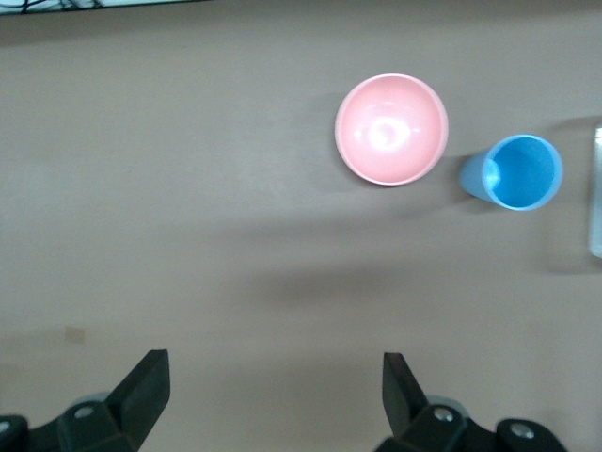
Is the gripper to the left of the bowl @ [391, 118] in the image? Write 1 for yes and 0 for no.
1
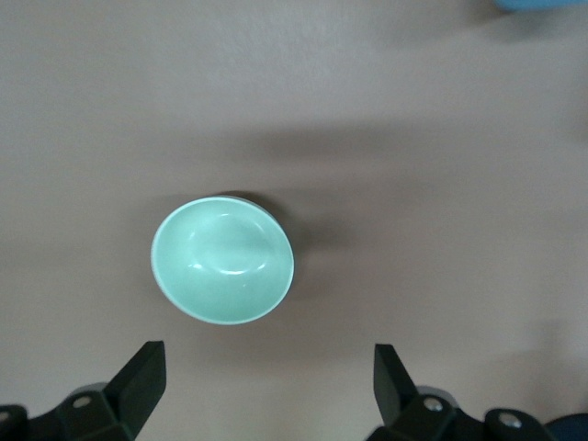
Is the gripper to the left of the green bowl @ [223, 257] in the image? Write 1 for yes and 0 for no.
0
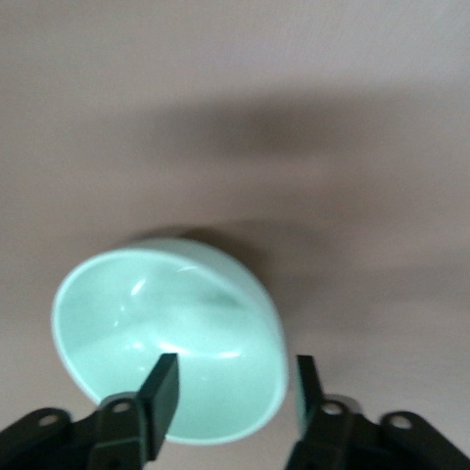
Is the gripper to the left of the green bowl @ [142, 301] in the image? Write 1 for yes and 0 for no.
0
